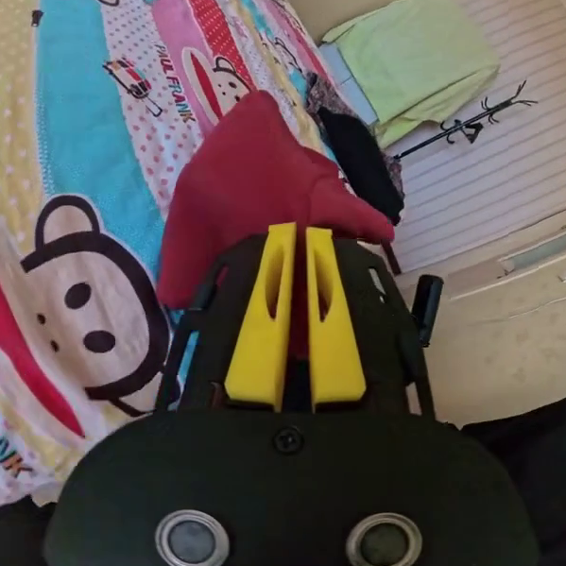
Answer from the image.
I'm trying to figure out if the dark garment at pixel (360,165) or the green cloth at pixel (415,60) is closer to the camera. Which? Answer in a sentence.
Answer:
Of the dark garment at pixel (360,165) and the green cloth at pixel (415,60), the lower depth value goes to the dark garment.
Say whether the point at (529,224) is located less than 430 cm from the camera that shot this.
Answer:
yes
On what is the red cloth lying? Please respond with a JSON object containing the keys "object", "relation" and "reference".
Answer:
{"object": "red cloth", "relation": "on", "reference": "bedding with cartoon monkey faces"}
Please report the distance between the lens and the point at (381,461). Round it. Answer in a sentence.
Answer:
The point at (381,461) appears at a camera distance of 5 cm.
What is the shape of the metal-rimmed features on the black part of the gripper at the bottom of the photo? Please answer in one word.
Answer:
Circular
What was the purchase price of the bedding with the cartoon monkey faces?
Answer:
The photo does not show what the bedding cost, so its price cannot be determined.
